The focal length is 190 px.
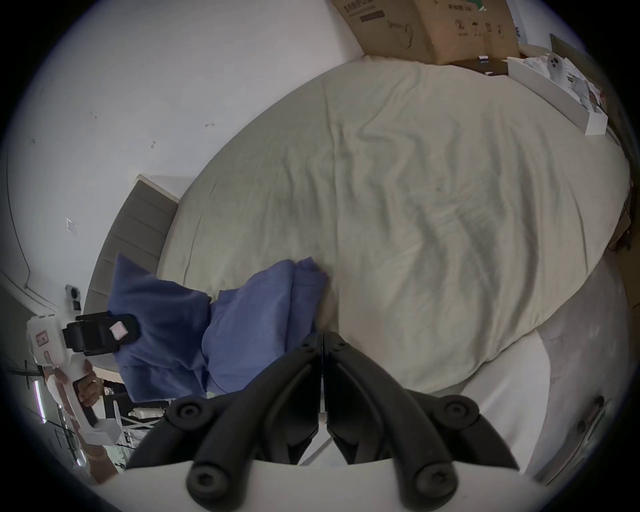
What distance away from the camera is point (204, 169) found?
935 millimetres

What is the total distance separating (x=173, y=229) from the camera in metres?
0.800

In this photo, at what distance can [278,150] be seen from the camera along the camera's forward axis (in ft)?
1.410

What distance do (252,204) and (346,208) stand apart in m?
0.228

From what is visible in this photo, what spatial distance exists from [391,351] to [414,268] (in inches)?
3.32

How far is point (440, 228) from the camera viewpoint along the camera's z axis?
0.565ft

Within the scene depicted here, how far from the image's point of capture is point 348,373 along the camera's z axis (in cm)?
6.8

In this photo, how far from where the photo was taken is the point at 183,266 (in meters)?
0.494

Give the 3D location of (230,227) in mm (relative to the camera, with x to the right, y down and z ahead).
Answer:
(-204, -67, 399)

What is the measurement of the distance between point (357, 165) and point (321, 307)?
213mm

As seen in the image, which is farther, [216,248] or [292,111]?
[292,111]

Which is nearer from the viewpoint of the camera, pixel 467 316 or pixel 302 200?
pixel 467 316

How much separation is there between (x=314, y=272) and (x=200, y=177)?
1074 millimetres

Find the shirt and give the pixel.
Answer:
(248, 323)

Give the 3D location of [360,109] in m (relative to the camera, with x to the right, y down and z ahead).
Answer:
(0.090, -0.323, 0.330)

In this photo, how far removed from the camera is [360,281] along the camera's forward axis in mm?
198

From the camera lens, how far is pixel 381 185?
9.08 inches

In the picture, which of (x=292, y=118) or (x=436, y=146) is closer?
(x=436, y=146)
